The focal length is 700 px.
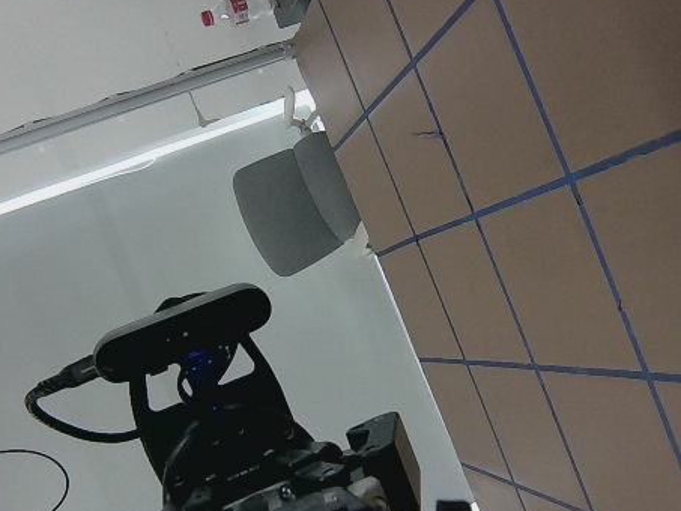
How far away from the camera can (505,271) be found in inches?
39.30

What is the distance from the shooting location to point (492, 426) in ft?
4.091

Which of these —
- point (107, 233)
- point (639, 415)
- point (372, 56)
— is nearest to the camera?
point (639, 415)

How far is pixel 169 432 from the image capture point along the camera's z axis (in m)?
0.323

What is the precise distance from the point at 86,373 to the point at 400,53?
81.9 cm

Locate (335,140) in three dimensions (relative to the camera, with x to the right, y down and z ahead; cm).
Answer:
(-1.0, -23.2, 142.9)

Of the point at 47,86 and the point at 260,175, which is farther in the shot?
the point at 47,86

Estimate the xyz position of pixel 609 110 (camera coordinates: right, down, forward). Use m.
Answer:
(0.258, -0.139, 0.697)

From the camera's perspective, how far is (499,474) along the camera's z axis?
1.303 m

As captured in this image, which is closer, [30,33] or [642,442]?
[642,442]

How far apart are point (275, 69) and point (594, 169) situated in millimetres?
996

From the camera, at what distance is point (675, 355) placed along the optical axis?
735mm

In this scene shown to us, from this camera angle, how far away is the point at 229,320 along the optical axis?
1.090 feet

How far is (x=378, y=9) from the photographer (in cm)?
105.2

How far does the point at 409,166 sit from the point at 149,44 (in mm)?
1853

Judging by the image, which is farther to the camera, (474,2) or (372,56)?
(372,56)

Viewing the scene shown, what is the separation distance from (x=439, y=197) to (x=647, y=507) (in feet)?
1.695

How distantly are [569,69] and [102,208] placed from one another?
6.987 feet

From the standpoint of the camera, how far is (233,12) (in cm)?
146.9

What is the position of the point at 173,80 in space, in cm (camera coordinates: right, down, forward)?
(-34.5, -36.1, 144.6)

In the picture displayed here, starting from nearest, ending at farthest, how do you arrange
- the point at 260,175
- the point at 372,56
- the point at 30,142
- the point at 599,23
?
the point at 599,23, the point at 372,56, the point at 30,142, the point at 260,175

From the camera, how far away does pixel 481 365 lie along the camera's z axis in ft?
3.905

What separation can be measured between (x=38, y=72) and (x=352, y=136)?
68.56 inches
